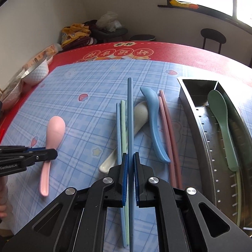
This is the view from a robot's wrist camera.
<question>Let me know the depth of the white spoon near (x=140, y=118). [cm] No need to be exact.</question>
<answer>It's roughly 18 cm from the lens.</answer>
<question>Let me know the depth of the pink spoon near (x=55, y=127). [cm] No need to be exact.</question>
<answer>It's roughly 18 cm from the lens.</answer>
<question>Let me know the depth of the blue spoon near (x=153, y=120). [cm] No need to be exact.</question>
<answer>It's roughly 18 cm from the lens.</answer>
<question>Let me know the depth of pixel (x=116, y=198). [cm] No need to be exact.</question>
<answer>It's roughly 7 cm from the lens.</answer>
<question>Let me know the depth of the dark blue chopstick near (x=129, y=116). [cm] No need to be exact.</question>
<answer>It's roughly 13 cm from the lens.</answer>
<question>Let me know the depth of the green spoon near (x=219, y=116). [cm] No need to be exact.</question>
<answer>It's roughly 16 cm from the lens.</answer>
